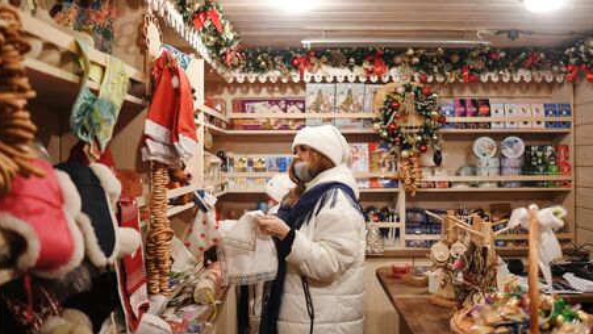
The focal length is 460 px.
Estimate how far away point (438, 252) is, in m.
2.10
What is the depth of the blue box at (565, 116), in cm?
378.9
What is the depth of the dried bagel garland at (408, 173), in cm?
363.8
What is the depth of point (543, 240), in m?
1.19
